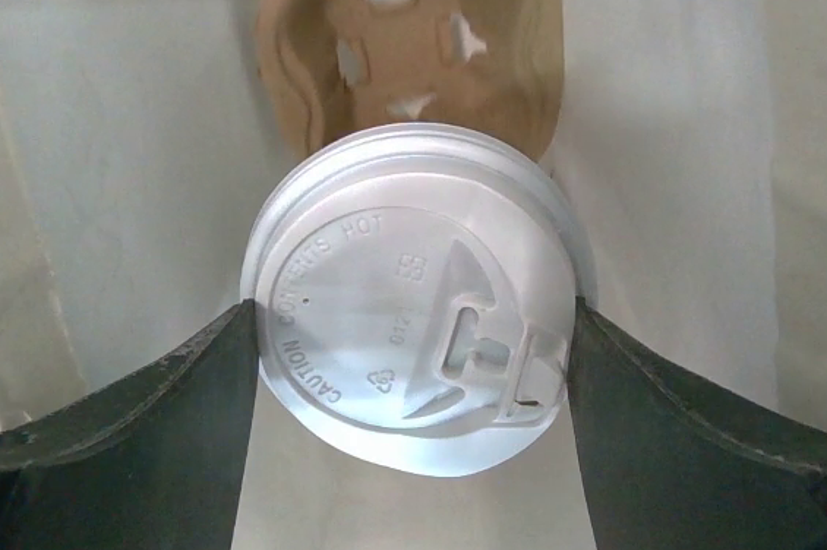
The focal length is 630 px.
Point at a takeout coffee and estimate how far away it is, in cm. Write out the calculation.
Pixel: (410, 299)
Opposite edges: (366, 459), (463, 129)
Size in pixels = sqrt((463 - 366)**2 + (459 - 129)**2) = 344 px
Physical size ~ 8.4 cm
Depth = focal length * physical size / size in pixels = 630 * 8.4 / 344 = 15.4 cm
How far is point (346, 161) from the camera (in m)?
0.139
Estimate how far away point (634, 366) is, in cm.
10.5
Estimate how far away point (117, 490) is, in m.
0.075
